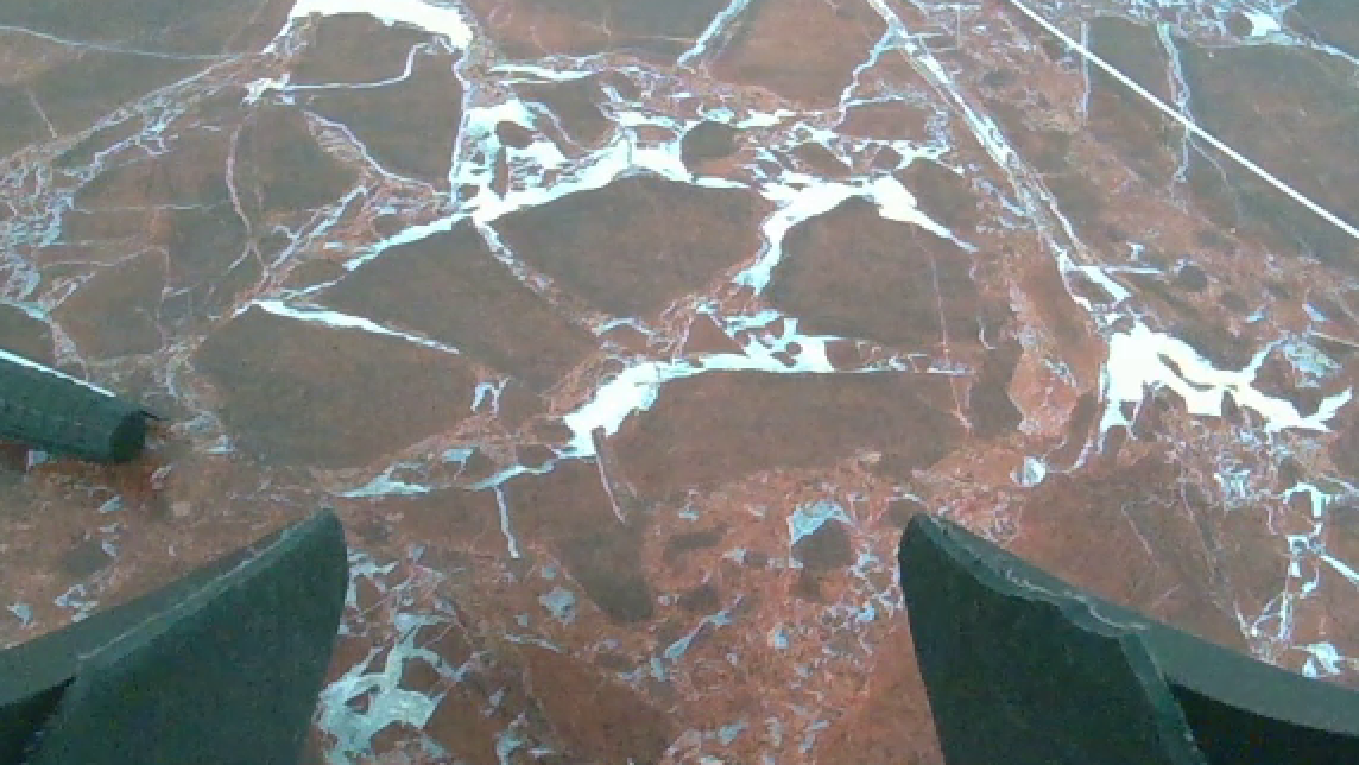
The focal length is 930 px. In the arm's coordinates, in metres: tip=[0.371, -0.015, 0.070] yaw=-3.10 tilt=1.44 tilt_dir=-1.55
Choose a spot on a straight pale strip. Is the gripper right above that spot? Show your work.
Straight pale strip: at (1015, 1)
Where the gripper would land: (550, 672)
Gap right in the picture: about 0.187 m
Gap up in the picture: about 0.299 m
Picture right, in the arm's axes = (cos(yaw), sin(yaw)) = (cos(-3.10), sin(-3.10)) = (-0.999, -0.042)
Picture up, in the arm's axes = (-sin(yaw), cos(yaw)) = (0.042, -0.999)
Move = gap right * picture right + gap up * picture up = 0.187 * (-0.999, -0.042) + 0.299 * (0.042, -0.999) = (-0.174, -0.307) m
New position = tip + move = (0.371, -0.015) + (-0.174, -0.307) = (0.197, -0.322) m
Length of the move = sqrt((-0.174)^2 + (-0.307)^2) = 0.353 m
Lined up (within 0.02 m)? 0.353 >= 0.02, so no
